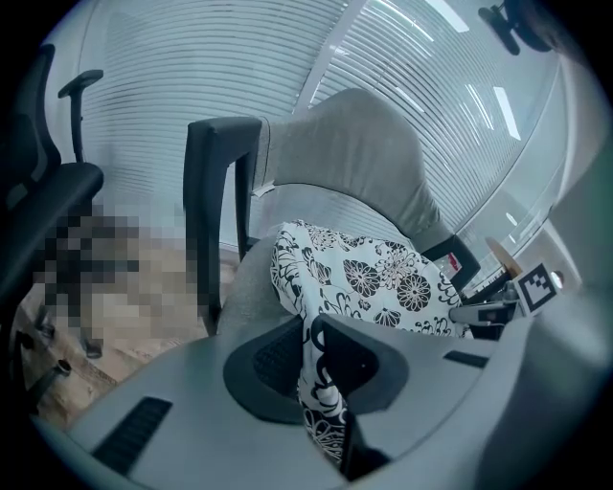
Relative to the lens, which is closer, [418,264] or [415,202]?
[418,264]

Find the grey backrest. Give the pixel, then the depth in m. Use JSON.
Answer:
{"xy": [354, 164], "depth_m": 0.331}

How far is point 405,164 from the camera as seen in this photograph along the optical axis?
1.049 feet

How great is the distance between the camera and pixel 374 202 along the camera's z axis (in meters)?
0.395

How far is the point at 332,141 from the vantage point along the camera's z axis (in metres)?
0.279

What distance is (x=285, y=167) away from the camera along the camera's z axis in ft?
0.847

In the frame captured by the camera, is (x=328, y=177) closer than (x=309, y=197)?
Yes

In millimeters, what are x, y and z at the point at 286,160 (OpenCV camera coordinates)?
(-39, -159, 247)

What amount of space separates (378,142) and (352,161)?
0.284ft

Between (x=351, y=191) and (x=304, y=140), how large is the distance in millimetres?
198

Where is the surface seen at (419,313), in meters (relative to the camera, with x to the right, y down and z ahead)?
(0.194, 0.120, 0.202)

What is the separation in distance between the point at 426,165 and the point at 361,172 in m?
0.394

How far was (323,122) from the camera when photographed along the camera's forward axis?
9.52 inches

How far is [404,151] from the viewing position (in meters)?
0.306

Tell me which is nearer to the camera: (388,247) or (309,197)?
(388,247)

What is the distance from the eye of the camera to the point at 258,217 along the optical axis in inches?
23.56

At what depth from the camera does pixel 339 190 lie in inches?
14.87

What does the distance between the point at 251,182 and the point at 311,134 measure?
0.532ft
